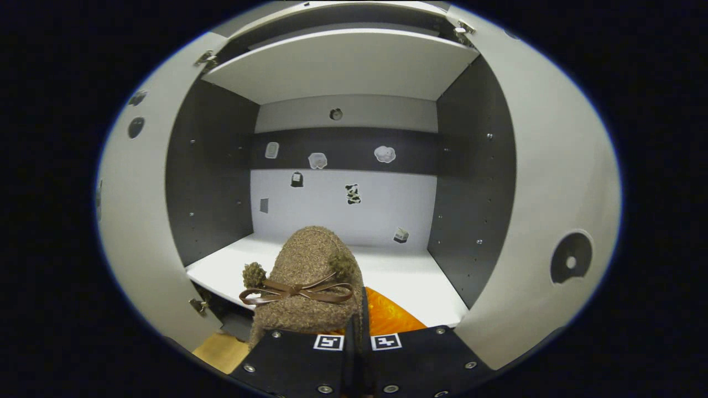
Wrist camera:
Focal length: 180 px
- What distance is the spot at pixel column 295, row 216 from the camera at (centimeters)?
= 48.0
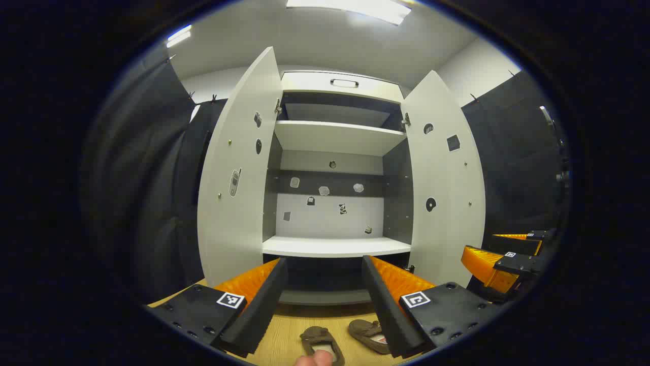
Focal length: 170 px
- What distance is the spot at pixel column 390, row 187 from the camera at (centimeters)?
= 68.2
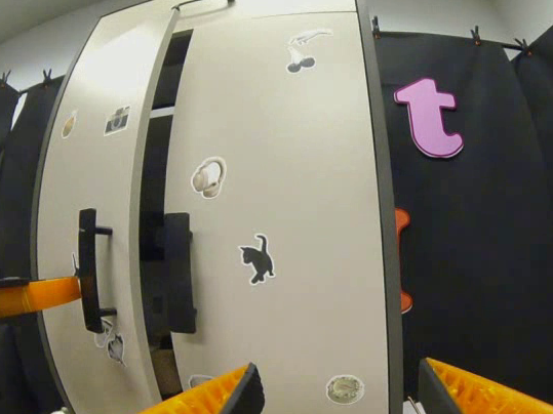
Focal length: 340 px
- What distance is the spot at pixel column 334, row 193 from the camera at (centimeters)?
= 35.0
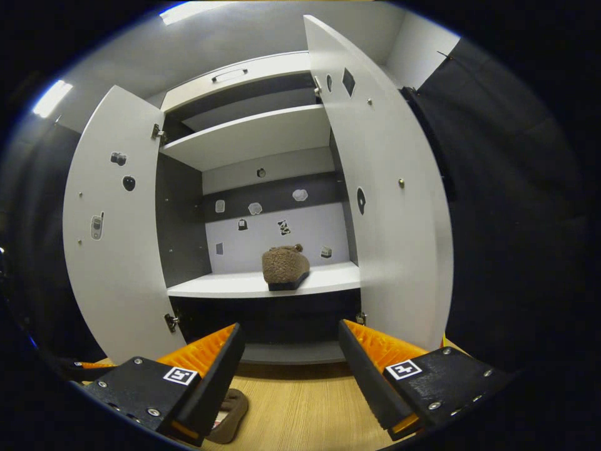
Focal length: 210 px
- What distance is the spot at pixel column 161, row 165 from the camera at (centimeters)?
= 43.9
